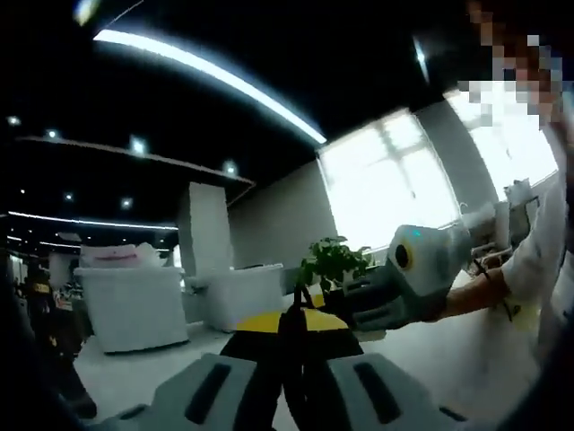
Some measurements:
Input: Depth of the spot at column 287, row 192 from the viewer, in m? Just the number.
Output: 3.44
Input: Between the spot at column 447, row 250 and the spot at column 416, row 152, which is nearer the lens?
Output: spot at column 447, row 250
Input: Camera distance of the spot at column 322, row 227, in m? Just the number.
Output: 2.91
Input: Which of these two is further from the camera: the spot at column 421, row 109, the spot at column 258, row 243?
Output: spot at column 258, row 243
